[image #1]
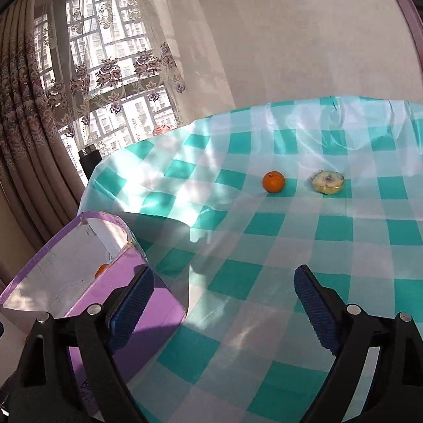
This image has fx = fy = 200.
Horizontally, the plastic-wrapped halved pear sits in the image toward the right.
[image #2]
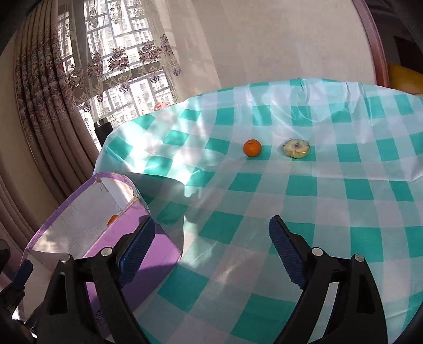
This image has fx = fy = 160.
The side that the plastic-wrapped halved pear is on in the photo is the right.
